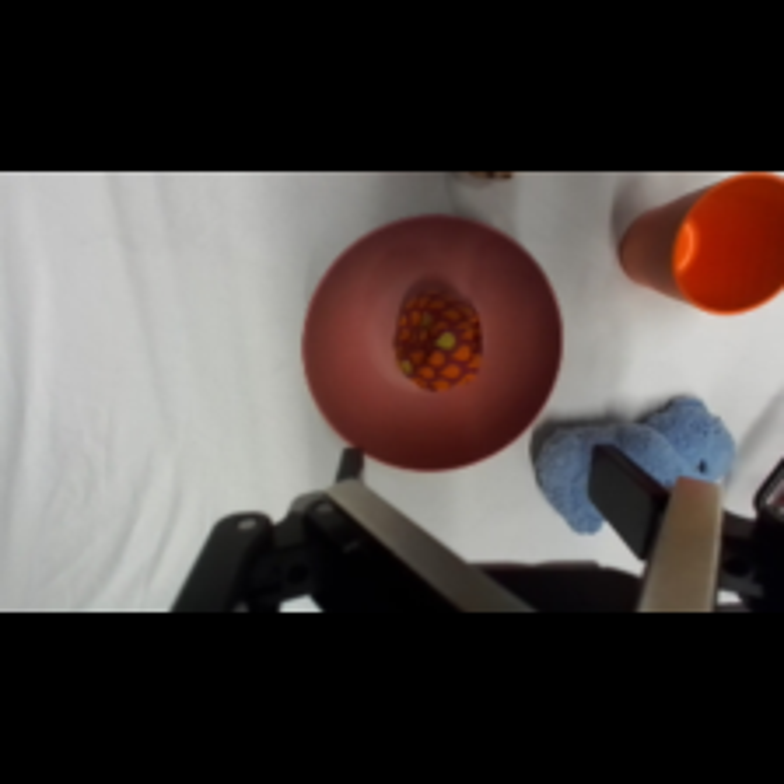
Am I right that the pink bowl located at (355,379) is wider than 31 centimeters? No.
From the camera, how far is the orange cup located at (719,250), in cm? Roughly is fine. Around 29 centimeters.
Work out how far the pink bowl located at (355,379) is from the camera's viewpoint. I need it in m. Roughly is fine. Around 0.32 meters.
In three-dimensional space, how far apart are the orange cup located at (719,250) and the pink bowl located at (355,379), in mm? Around 271 millimeters.
